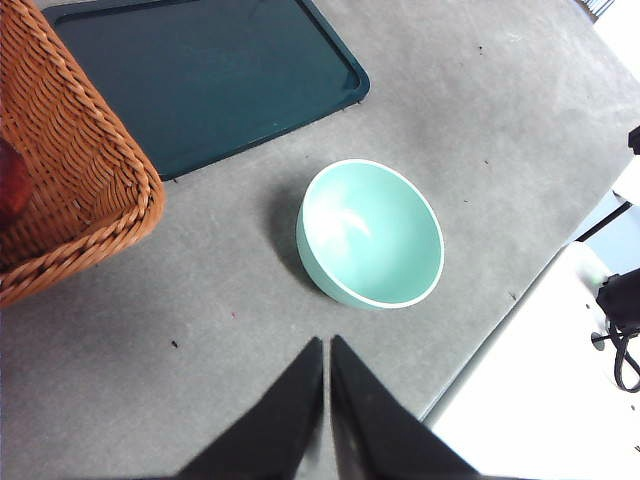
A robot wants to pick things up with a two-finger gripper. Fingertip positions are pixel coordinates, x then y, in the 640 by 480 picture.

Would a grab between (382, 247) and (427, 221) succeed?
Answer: Yes

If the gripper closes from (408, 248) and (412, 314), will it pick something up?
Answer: No

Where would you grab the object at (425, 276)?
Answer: [[372, 257], [398, 334]]

